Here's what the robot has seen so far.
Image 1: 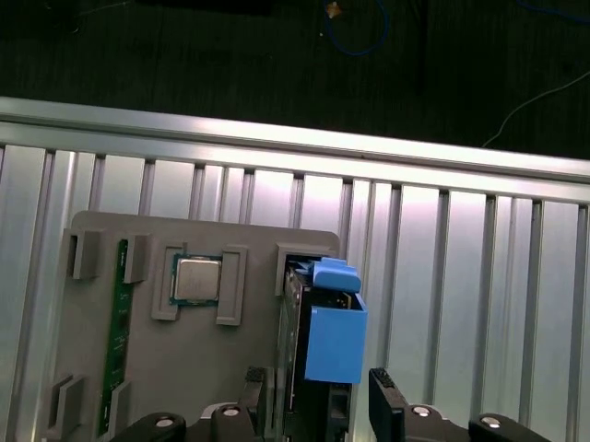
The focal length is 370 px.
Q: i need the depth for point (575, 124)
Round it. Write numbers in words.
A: one hundred fifteen centimetres
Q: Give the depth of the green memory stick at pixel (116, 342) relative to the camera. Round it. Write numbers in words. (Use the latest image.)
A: twenty-five centimetres
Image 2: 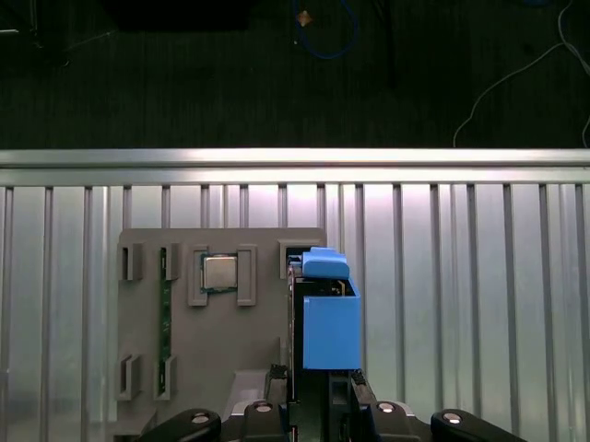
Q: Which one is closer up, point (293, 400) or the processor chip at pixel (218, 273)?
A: point (293, 400)
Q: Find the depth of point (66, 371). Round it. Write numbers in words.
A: thirty-six centimetres
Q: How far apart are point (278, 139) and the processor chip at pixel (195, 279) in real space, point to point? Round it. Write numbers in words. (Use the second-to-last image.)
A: twelve centimetres
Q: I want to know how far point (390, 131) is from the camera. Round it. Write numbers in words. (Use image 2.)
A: one hundred twenty centimetres
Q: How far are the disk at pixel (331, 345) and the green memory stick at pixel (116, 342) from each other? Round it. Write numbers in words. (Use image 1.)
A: nineteen centimetres
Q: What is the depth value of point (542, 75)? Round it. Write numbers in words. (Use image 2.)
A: one hundred twenty-four centimetres
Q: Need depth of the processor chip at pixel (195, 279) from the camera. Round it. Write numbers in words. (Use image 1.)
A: twenty-six centimetres
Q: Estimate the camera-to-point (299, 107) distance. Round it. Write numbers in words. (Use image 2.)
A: one hundred eighteen centimetres
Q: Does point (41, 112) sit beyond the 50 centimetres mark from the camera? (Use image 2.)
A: yes
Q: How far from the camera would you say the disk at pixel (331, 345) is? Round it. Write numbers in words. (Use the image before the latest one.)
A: thirteen centimetres
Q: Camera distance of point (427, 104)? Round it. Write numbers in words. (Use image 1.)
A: one hundred twelve centimetres
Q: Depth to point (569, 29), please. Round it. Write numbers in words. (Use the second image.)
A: one hundred twenty-six centimetres
